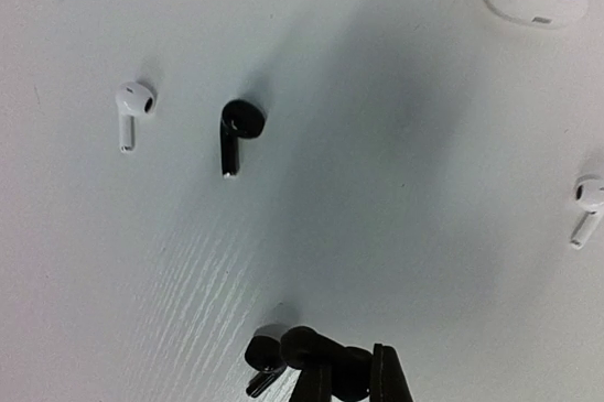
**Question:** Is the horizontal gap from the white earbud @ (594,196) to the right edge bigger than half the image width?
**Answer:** no

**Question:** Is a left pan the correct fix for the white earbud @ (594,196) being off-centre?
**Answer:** no

